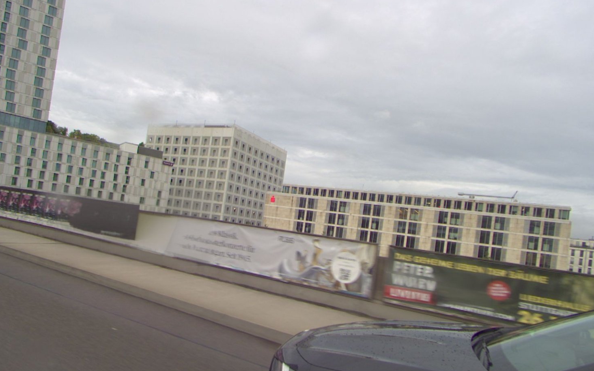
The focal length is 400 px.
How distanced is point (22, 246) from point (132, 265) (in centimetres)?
273

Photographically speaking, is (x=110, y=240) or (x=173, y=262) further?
(x=110, y=240)

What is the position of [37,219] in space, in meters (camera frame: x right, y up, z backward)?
(-7.40, -0.92, -10.69)

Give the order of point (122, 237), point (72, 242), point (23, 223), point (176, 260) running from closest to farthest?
point (176, 260) < point (122, 237) < point (72, 242) < point (23, 223)

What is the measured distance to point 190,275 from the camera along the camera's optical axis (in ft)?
26.2

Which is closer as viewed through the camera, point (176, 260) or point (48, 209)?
point (176, 260)

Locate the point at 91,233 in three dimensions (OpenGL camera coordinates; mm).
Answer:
(-5240, -1147, -9614)

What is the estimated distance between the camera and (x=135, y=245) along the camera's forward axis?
29.6 ft

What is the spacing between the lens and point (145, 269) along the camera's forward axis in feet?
26.2

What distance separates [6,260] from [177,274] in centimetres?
327

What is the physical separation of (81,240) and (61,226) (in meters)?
0.87

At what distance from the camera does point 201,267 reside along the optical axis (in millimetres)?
8087

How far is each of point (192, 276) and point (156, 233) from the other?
1.58 metres

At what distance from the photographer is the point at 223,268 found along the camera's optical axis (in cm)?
789

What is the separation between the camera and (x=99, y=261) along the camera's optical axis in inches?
314

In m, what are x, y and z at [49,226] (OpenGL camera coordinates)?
(-6.84, -1.06, -10.37)

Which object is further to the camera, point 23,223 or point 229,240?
point 23,223

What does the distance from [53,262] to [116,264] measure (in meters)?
1.17

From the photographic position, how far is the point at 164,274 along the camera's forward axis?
770 centimetres

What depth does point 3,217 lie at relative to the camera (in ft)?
38.0

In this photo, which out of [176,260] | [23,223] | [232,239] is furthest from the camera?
[23,223]

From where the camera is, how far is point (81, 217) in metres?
9.88

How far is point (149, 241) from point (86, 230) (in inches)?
88.7
